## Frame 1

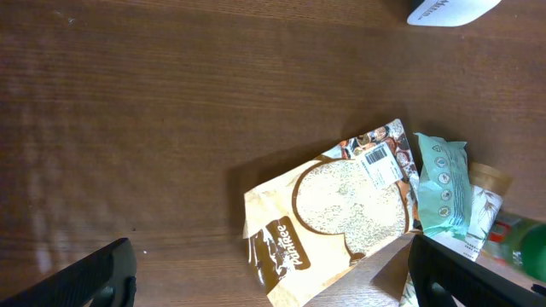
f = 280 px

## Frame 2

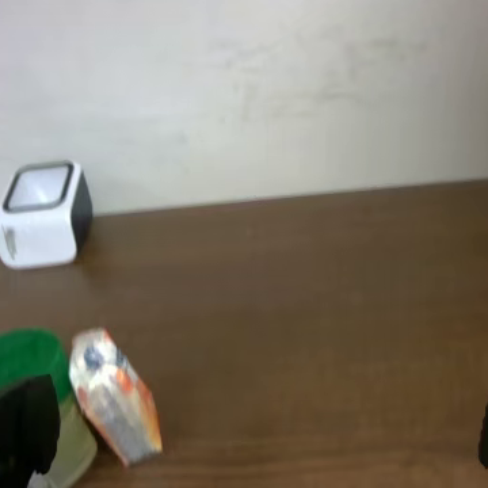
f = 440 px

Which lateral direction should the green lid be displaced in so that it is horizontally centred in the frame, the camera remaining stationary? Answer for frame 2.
right
